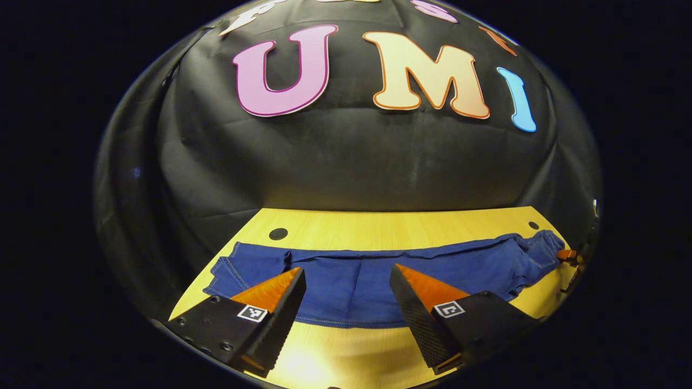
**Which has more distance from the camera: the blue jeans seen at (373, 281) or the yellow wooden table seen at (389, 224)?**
The yellow wooden table

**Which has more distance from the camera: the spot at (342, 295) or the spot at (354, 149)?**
The spot at (354, 149)

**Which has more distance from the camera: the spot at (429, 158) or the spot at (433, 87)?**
The spot at (429, 158)

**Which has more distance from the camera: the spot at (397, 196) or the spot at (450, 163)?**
The spot at (397, 196)

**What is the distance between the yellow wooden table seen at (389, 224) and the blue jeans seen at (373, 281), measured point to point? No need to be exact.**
Roughly 217 mm

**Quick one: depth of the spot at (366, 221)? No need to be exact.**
Roughly 491 mm

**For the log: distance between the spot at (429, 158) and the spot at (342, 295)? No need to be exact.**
Roughly 409 mm

